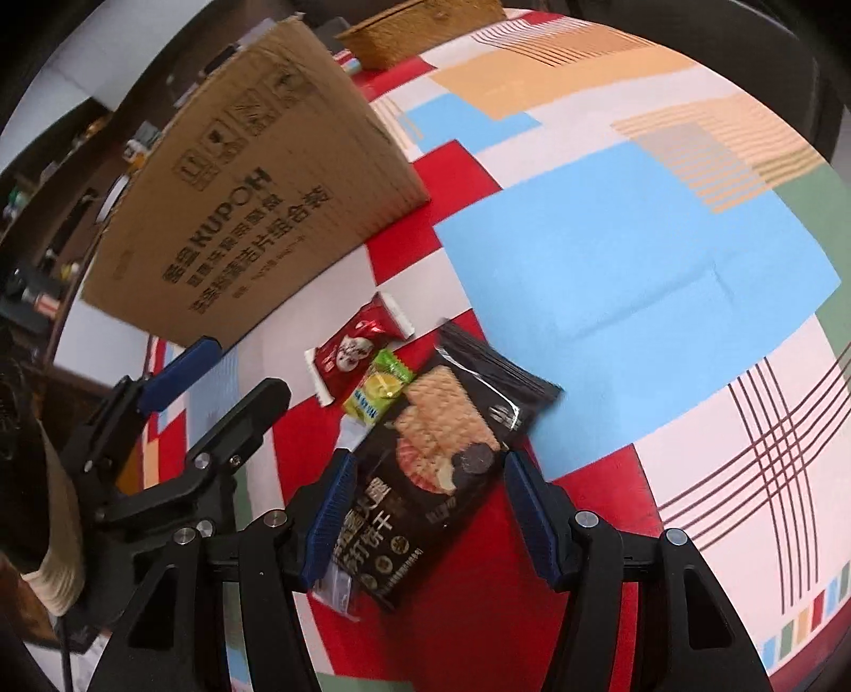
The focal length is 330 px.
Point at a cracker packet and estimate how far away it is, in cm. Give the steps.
Location: (430, 460)
Edges: (373, 428), (479, 502)
Apparent span = √((479 - 373)² + (502 - 428)²) = 129 px
Actual span ≈ 5.2 cm
Distance from the camera = focal length × actual span / apparent span = 330 × 5.2 / 129 = 13.3 cm
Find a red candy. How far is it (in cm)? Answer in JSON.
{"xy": [338, 363], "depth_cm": 16.7}
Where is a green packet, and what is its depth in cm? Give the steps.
Location: (385, 378)
Edges: (352, 415), (400, 360)
Apparent span = √((400 - 352)² + (415 - 360)²) = 73 px
Actual span ≈ 3.6 cm
Distance from the camera = focal length × actual span / apparent span = 330 × 3.6 / 73 = 16.3 cm
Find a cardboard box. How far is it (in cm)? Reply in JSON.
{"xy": [276, 171], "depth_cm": 13.8}
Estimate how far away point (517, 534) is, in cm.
11.9
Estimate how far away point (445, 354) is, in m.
0.140
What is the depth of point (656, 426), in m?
0.108
